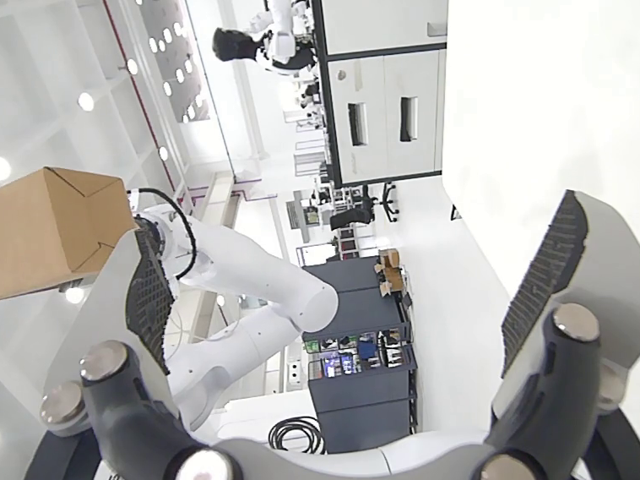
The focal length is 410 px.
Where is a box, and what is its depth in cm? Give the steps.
Pixel: (50, 227)
Endpoints: (38, 170), (67, 281)
Apparent span = sqrt((67 - 38)^2 + (281 - 170)^2) = 115 px
Actual span ≈ 8.3 cm
Distance from the camera = focal length * actual span / apparent span = 410 * 8.3 / 115 = 29.6 cm
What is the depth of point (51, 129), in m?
4.122
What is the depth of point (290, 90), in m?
5.783
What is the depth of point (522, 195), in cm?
49.7
